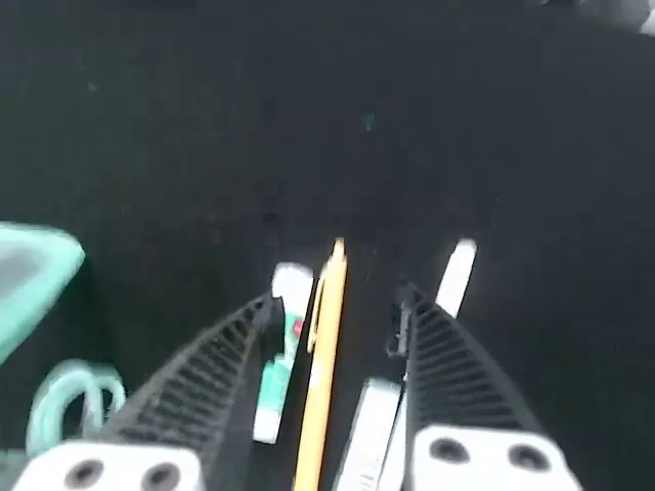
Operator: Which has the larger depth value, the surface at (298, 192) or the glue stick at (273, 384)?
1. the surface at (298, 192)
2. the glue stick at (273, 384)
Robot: 1. the surface at (298, 192)
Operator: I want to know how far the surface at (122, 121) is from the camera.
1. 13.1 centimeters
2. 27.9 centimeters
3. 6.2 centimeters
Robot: 2. 27.9 centimeters
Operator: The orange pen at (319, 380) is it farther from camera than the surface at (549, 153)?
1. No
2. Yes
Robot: 1. No
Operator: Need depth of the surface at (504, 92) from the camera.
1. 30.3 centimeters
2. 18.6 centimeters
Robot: 1. 30.3 centimeters
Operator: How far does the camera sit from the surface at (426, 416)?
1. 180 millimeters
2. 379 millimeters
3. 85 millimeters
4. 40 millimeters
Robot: 3. 85 millimeters
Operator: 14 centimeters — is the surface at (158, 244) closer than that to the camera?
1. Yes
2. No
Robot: 2. No
